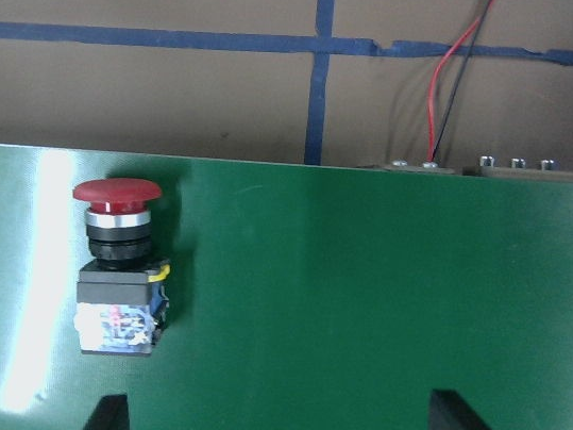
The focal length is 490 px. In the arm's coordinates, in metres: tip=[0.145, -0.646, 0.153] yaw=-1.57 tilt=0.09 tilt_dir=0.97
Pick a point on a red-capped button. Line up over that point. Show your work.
Red-capped button: pixel (115, 196)
Where the gripper would land: (277, 335)
Offset right in the image ≈ -0.071 m
Offset up in the image ≈ 0.071 m
Image right, in the arm's axes = (cos(yaw), sin(yaw)) = (cos(-1.57), sin(-1.57)) = (0.001, -1.000)
Image up, in the arm's axes = (-sin(yaw), cos(yaw)) = (1.000, 0.001)
Move = offset right · image right + offset up · image up = -0.071 · (0.001, -1.000) + 0.071 · (1.000, 0.001) = (0.071, 0.071) m
Target = tip + move = (0.145, -0.646) + (0.071, 0.071) = (0.216, -0.575) m
Length of the move = √(0.071² + 0.071²) = 0.100 m
Lined up already (within 0.02 m)? 0.100 ≥ 0.02, so no
